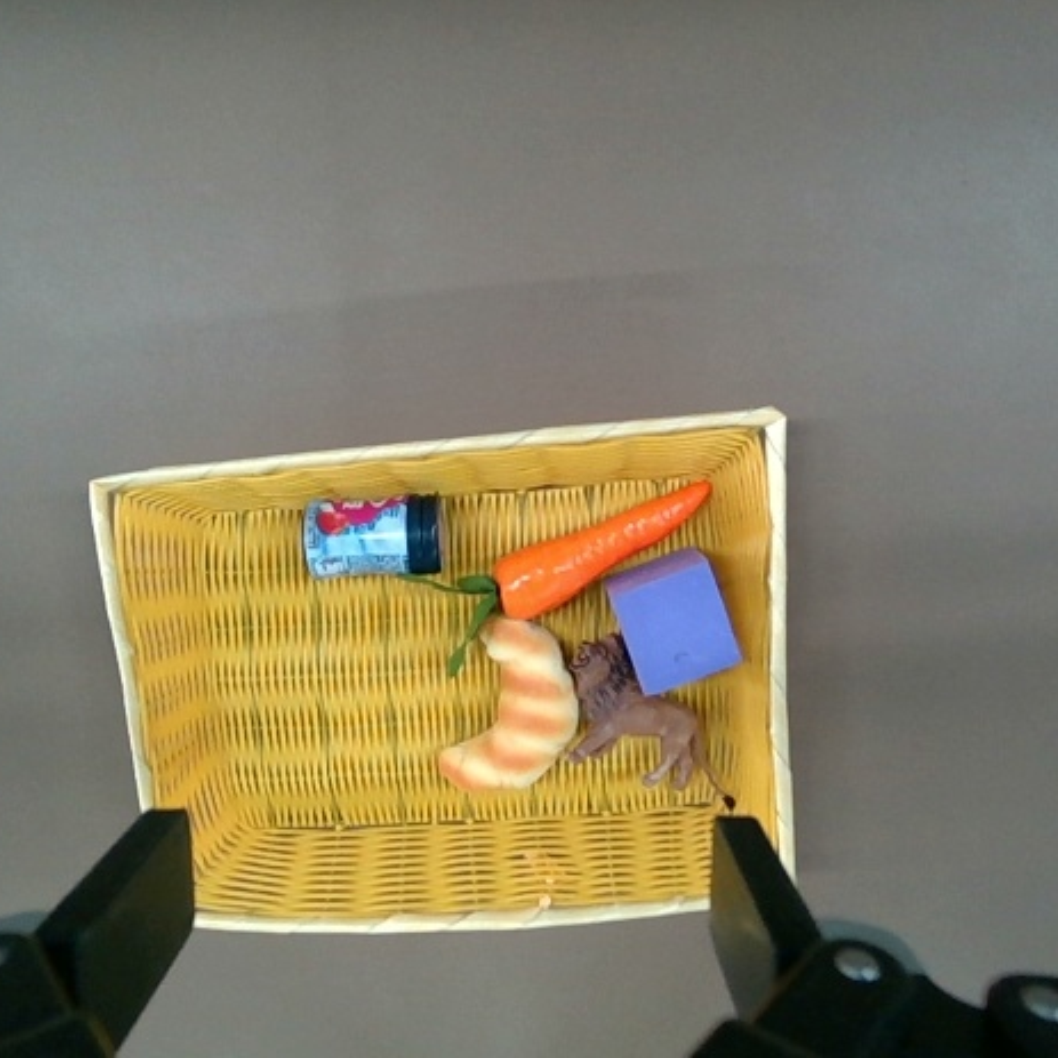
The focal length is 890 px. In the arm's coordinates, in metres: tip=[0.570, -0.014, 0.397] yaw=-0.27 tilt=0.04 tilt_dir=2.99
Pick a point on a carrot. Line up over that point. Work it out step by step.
Carrot: at (538, 576)
Spot straight below the gripper: (524, 533)
Error right in the image: about 0.009 m
Error up in the image: about -0.021 m
Image right, in the arm's axes = (cos(yaw), sin(yaw)) = (cos(-0.27), sin(-0.27)) = (0.964, -0.267)
Image up, in the arm's axes = (-sin(yaw), cos(yaw)) = (0.267, 0.964)
Move = error right * image right + error up * image up = 0.009 * (0.964, -0.267) + (-0.021) * (0.267, 0.964) = (0.003, -0.023) m
New position = tip + move = (0.570, -0.014) + (0.003, -0.023) = (0.573, -0.037) m
Length of the move = sqrt(0.003^2 + (-0.023)^2) = 0.023 m
Already lined up (within 0.02 m)? 0.023 >= 0.02, so no
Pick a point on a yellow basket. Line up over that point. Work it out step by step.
Yellow basket: at (293, 704)
Spot straight below the gripper: (524, 533)
Error right in the image: about -0.151 m
Error up in the image: about -0.112 m
Image right, in the arm's axes = (cos(yaw), sin(yaw)) = (cos(-0.27), sin(-0.27)) = (0.964, -0.267)
Image up, in the arm's axes = (-sin(yaw), cos(yaw)) = (0.267, 0.964)
Move = error right * image right + error up * image up = -0.151 * (0.964, -0.267) + (-0.112) * (0.267, 0.964) = (-0.175, -0.068) m
New position = tip + move = (0.570, -0.014) + (-0.175, -0.068) = (0.395, -0.082) m
Length of the move = sqrt((-0.175)^2 + (-0.068)^2) = 0.188 m
Already lined up (within 0.02 m)? 0.188 >= 0.02, so no
